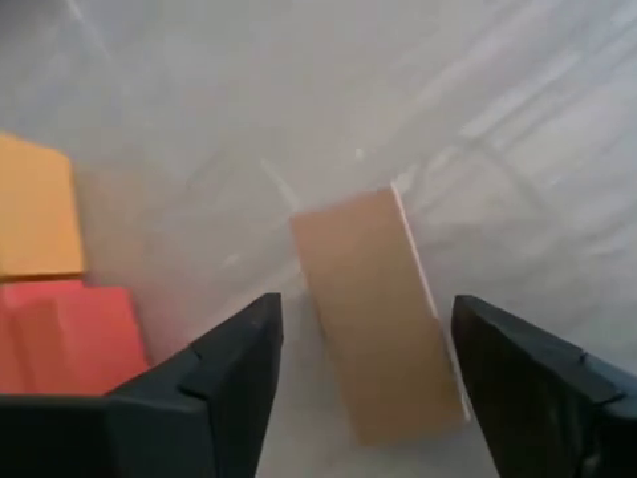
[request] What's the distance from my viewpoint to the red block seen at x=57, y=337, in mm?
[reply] Roughly 112 mm.
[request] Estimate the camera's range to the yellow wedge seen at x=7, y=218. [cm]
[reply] Roughly 12.1 cm.
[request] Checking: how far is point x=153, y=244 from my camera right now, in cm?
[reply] Roughly 14.4 cm.
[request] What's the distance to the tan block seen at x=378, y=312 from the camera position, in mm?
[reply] Roughly 113 mm.
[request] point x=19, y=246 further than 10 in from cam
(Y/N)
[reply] N.
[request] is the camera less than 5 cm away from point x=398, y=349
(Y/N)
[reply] N.
